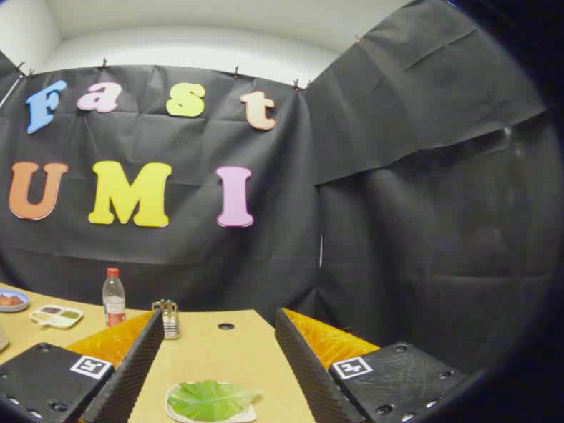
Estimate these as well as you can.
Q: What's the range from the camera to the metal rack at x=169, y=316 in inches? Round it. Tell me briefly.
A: About 20in.
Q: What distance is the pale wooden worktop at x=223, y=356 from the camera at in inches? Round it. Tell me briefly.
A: That's 17in.
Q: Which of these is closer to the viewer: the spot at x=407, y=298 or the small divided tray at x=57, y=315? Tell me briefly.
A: Closer: the small divided tray at x=57, y=315
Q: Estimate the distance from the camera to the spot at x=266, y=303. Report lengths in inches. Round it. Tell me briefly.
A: Estimated at 40in.
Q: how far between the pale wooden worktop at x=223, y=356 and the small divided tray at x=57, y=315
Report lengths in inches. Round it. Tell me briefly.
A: That's roughly 21in.
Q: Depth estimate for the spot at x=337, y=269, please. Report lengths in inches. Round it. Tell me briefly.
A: I'd say 39in.
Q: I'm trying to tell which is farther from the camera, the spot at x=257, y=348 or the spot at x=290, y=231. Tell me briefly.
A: The spot at x=290, y=231, by depth.
